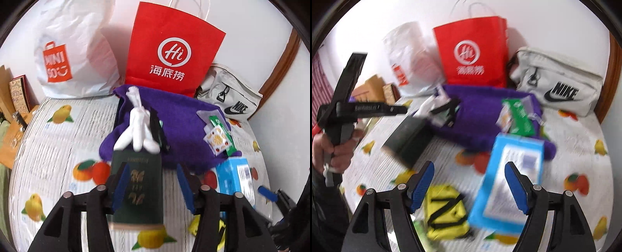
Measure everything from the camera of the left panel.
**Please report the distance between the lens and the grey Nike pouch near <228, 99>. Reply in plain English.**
The camera is separated from the grey Nike pouch near <228, 99> by 34.8 cm.

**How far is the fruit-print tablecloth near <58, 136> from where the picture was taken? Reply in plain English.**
The distance from the camera to the fruit-print tablecloth near <58, 136> comes out to 20.9 cm.

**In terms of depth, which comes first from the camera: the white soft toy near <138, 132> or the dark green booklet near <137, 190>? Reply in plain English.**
Comparing the white soft toy near <138, 132> and the dark green booklet near <137, 190>, the smaller distance from the camera belongs to the dark green booklet.

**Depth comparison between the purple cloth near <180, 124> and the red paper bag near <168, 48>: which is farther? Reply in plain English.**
Ranking the purple cloth near <180, 124> and the red paper bag near <168, 48> by depth, the farther comes out as the purple cloth.

